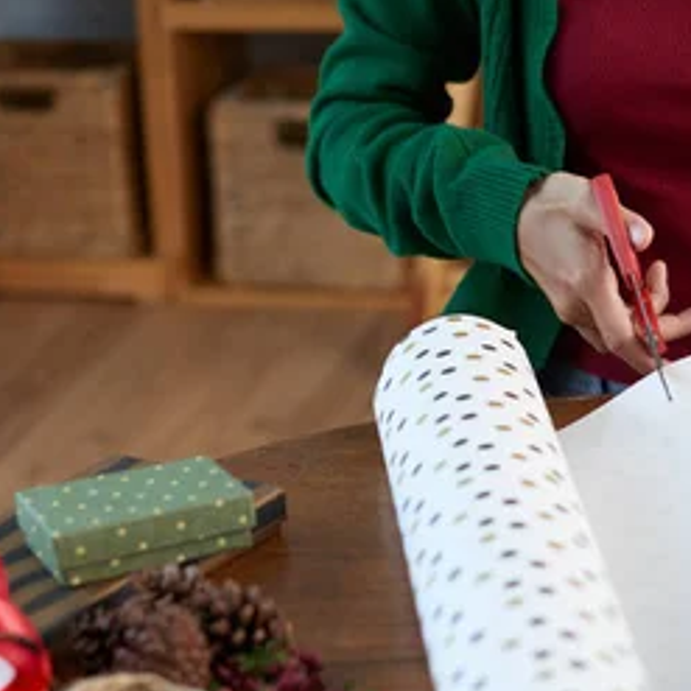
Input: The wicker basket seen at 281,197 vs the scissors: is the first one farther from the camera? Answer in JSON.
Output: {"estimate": true}
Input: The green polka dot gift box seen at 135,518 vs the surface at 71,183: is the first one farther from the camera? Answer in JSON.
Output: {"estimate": false}
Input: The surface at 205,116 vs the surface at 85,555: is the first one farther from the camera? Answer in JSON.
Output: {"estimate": true}
